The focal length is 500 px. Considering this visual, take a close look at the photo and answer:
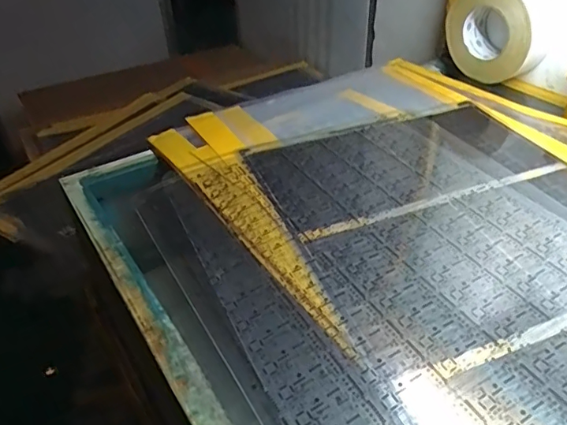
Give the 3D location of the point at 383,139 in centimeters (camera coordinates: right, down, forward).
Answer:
(12.1, -8.9, 60.4)

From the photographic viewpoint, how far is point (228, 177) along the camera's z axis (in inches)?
21.60

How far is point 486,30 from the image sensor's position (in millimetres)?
761

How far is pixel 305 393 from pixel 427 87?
1.789 ft

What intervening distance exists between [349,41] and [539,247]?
91.7 centimetres

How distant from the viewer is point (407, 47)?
105.4 cm

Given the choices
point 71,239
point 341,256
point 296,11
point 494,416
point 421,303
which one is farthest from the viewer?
point 296,11

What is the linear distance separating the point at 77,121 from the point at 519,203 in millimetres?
968

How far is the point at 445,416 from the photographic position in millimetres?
322

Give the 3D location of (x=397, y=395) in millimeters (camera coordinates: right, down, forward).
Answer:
(75, 120, 335)

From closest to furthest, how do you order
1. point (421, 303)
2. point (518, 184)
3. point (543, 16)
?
point (421, 303) → point (518, 184) → point (543, 16)

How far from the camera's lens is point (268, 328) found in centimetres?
38.8

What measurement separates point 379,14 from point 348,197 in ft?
2.162

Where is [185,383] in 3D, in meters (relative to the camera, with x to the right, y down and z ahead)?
(-0.069, 0.121, 0.365)

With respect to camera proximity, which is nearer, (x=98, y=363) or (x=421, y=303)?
(x=421, y=303)

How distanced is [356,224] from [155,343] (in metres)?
0.208

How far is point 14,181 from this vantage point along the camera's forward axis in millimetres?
1008

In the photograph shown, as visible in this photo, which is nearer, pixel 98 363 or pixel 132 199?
pixel 132 199

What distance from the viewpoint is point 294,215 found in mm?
489

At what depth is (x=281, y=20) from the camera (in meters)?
1.334

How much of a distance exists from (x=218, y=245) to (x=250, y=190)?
8.8cm

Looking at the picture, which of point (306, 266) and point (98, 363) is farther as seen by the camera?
point (98, 363)

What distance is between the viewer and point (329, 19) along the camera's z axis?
1.218 metres
